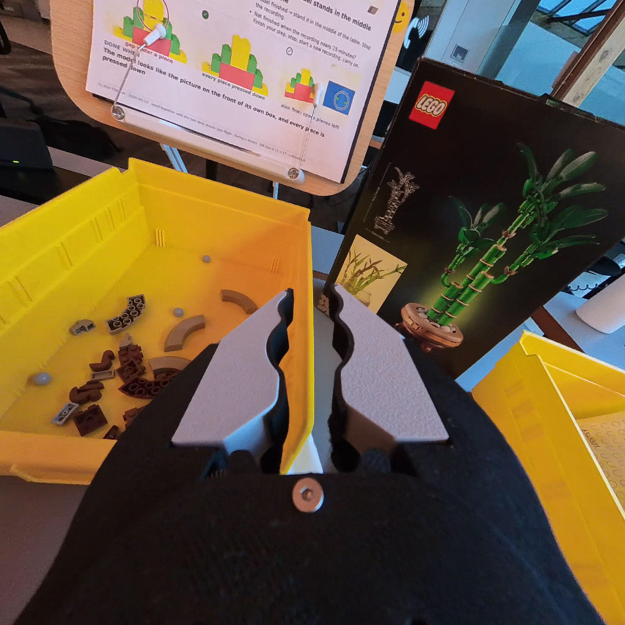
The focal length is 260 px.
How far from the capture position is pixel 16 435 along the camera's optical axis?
0.14 m

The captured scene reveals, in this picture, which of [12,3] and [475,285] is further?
[12,3]

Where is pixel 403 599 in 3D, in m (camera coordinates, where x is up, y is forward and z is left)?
(-0.042, 0.039, -0.013)

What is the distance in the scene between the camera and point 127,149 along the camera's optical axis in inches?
85.56

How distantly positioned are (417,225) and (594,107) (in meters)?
4.87

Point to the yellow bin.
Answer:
(297, 236)

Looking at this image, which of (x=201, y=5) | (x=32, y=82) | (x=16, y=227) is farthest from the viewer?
(x=32, y=82)

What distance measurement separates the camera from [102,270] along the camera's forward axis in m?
0.27

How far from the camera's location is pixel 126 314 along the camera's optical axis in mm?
259

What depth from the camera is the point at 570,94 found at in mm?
2018

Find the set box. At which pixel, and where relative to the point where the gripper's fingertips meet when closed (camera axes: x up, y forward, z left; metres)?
(490, 236), offset (0.051, 0.070, -0.153)

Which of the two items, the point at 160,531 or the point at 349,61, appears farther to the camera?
the point at 349,61

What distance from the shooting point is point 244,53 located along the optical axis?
10.74 inches

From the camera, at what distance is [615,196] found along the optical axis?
0.18 m

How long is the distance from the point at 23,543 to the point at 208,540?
0.20 metres

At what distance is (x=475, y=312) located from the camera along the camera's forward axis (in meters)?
0.26

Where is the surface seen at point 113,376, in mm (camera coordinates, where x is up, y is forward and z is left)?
(-54, 221, 167)

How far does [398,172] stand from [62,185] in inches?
18.85

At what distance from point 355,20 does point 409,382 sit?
367mm
